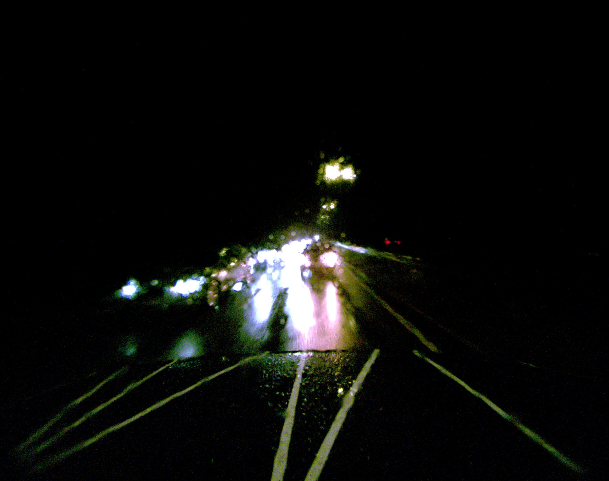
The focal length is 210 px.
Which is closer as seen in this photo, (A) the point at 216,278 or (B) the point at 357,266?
(A) the point at 216,278

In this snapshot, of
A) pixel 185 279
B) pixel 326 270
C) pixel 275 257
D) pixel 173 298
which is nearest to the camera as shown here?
pixel 173 298

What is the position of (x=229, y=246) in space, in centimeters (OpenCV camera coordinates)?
(-1176, 56, 3307)

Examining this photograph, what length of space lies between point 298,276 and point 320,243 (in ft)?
5.47

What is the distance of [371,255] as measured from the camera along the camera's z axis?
41.2 feet

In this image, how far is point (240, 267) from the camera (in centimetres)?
714

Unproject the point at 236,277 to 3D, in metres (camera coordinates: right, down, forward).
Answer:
(-2.13, 1.07, 6.61)

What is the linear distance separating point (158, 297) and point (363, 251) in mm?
12181

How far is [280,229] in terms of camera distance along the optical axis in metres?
79.4

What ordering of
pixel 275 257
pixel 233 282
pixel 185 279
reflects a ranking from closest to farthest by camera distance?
pixel 185 279, pixel 233 282, pixel 275 257

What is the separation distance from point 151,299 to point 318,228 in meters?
6.37

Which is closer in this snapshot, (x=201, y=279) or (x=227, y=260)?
(x=201, y=279)

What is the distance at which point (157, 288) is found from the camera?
4480 mm

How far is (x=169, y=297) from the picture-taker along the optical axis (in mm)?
4347

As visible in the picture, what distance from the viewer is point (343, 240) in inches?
1129

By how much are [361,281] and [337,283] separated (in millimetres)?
898

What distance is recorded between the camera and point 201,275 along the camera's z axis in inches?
202

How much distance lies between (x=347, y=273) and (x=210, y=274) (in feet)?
20.6

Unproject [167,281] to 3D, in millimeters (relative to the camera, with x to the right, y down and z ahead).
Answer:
(-3095, 858, 4788)

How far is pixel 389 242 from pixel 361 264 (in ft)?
62.0

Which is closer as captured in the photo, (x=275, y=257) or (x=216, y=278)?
(x=216, y=278)

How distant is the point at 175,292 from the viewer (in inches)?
173

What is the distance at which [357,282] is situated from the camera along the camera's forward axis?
25.9ft
